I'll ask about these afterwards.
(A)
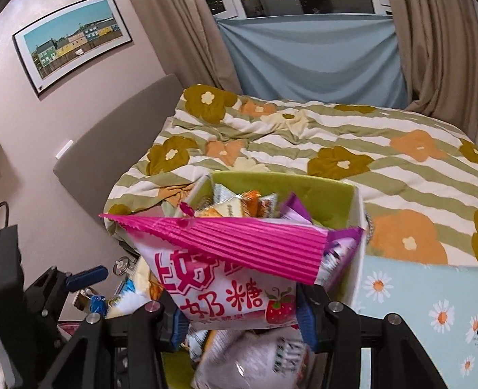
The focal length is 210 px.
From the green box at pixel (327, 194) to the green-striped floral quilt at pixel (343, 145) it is 611 mm.
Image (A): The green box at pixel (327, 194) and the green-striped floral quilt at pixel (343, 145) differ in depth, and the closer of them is the green box.
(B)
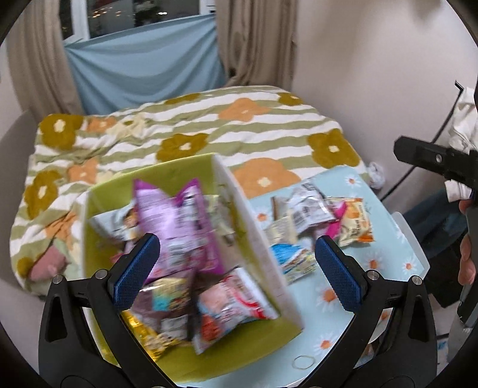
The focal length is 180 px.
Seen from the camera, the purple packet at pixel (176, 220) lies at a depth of 186 mm.
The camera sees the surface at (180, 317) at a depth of 175 mm.
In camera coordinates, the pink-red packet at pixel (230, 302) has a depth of 204 mm.
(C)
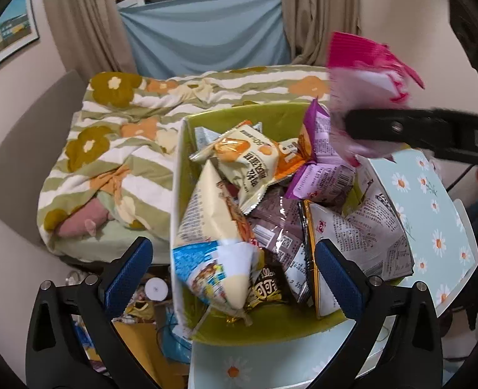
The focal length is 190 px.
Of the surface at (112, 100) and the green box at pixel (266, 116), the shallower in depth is the green box at pixel (266, 116).
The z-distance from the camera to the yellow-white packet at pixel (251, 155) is 207 mm.
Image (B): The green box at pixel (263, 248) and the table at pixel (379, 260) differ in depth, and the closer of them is the green box.
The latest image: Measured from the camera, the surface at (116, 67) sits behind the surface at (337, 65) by 811 mm.
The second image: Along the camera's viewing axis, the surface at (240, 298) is 209 mm out.
